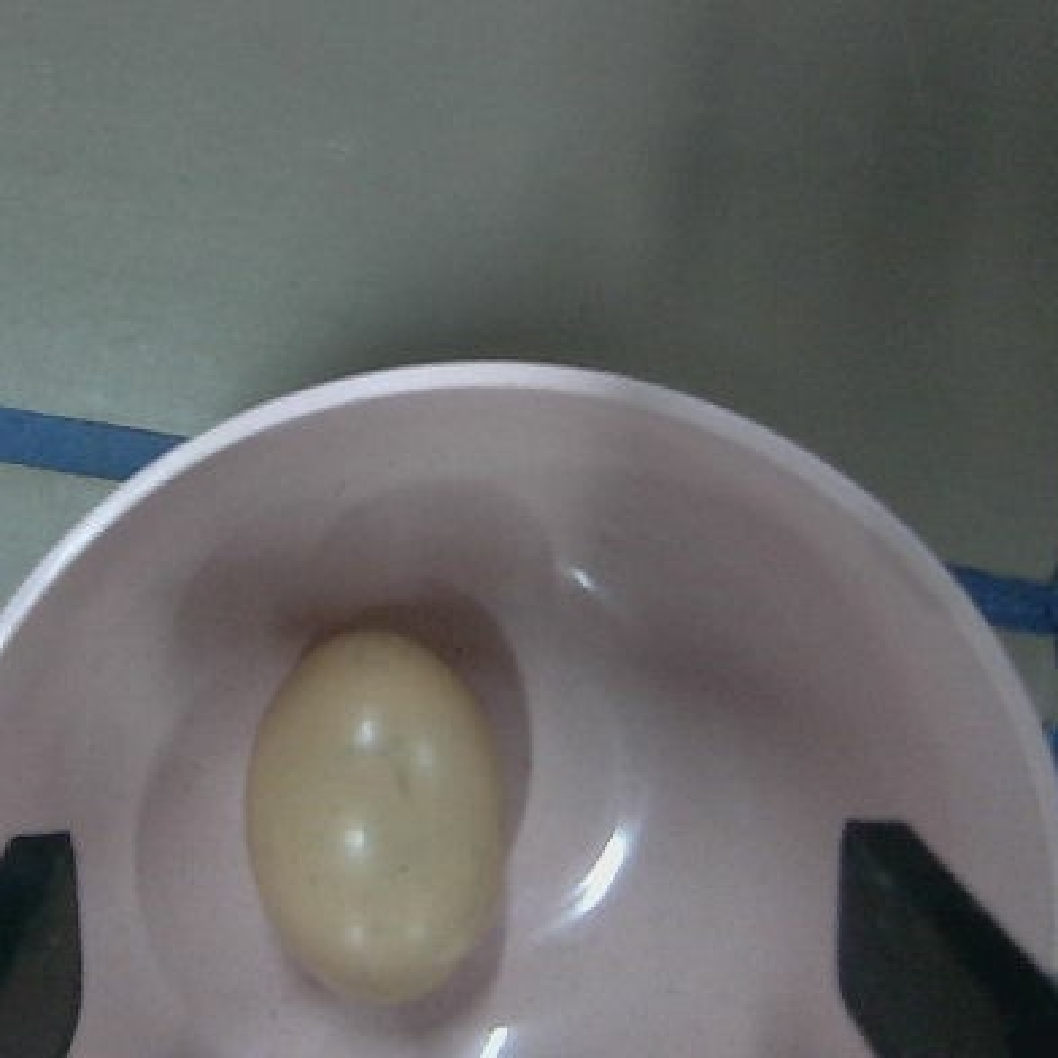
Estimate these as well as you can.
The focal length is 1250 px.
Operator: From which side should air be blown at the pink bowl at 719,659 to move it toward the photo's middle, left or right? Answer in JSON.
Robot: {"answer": "right"}
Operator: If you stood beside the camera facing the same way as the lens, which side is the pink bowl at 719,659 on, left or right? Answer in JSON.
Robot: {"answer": "right"}
